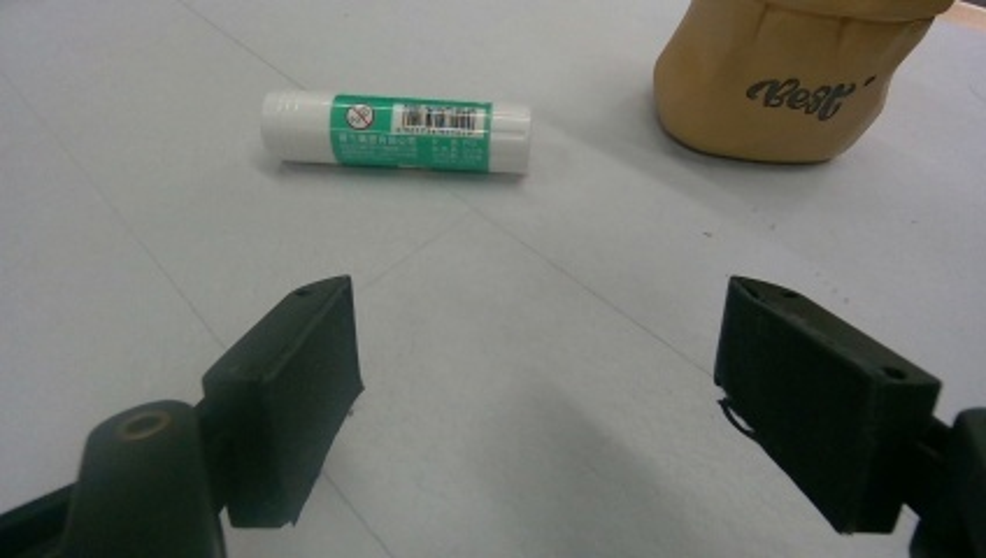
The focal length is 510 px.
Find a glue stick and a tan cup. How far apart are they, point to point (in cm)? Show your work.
Glue stick: at (361, 131), depth: about 17.8 cm
Tan cup: at (775, 68), depth: about 17.1 cm
Offset in the image plane: about 14.4 cm
Depth offset = 17.8 - 17.1 = 0.7 cm
Distance = sqrt(offset in the image plane^2 + depth offset^2) = sqrt(14.4^2 + 0.7^2) = 14.4 cm
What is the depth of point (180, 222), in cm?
17.6
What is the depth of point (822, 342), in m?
0.072
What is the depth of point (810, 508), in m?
0.123
